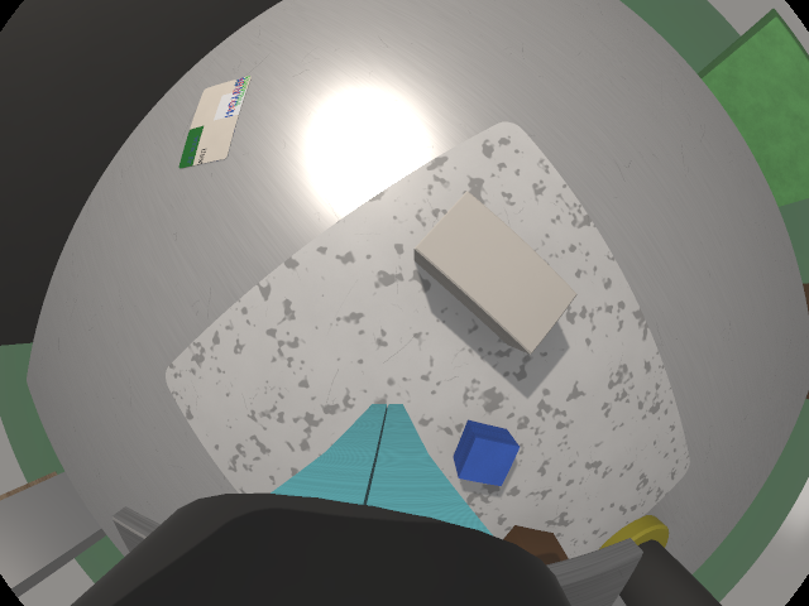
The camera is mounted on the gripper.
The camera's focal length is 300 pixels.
Operator: Give me the in-plane correction for aiming the gripper at the block seen at column 484, row 453. I need it in cm.
Robot: Correction is 5.2 centimeters to the right and 2.5 centimeters down.
Operator: How much lateral travel brings the tool tip in line with the card (cm)?
Robot: 15.0 centimeters to the left, roughly.
Operator: To center the box seen at column 494, row 274 on the gripper's axis, what sideways and vertical motion is required (cm)?
Robot: Roughly 5.0 centimeters to the right and 7.0 centimeters up.
Operator: How far does the hand need to go straight ahead to be even with the card (cm)?
Robot: Still 4.3 centimeters.
Operator: Sideways and up-down adjustment to point the claw at the surface at column 180, row 128 (cm)?
Robot: Shift 19.4 centimeters to the left and 21.4 centimeters up.
Operator: Align with the surface at column 462, row 159: left or right?
Robot: Going by the photo, right.
Operator: left or right for the surface at column 680, row 341
Robot: From what I can see, right.
